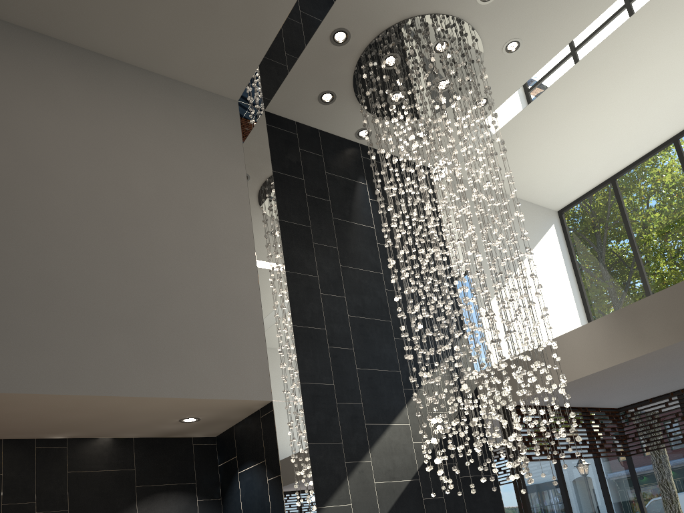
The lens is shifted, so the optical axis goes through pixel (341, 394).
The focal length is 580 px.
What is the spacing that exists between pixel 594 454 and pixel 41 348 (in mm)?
6332

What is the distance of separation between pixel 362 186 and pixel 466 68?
1538mm

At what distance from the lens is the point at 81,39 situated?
16.0 ft

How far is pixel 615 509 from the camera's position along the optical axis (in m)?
7.25

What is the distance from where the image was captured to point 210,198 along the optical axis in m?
5.23

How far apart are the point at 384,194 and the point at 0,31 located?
384cm

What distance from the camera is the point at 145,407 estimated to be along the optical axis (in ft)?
15.1

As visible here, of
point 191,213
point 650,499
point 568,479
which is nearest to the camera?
point 191,213

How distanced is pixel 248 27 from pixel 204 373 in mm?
3049

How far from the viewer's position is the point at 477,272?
14.7 feet

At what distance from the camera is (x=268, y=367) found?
16.5 feet

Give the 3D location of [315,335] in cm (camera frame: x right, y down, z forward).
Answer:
(-25, -56, 543)

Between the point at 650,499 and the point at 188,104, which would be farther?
the point at 650,499

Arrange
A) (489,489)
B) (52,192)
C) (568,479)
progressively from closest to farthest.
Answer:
(52,192), (489,489), (568,479)

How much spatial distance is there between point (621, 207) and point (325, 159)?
14.2 feet

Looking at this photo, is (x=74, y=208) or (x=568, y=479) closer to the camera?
(x=74, y=208)

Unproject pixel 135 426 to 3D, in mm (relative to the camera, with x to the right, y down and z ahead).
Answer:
(-1833, 281, 5124)

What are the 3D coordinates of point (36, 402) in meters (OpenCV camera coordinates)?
(-2.18, 0.05, 4.10)

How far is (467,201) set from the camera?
16.1 feet

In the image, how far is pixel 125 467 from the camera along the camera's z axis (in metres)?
5.37

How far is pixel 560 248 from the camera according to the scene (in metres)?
8.46

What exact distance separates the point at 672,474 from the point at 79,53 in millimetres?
7864

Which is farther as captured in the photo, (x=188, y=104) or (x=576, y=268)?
(x=576, y=268)
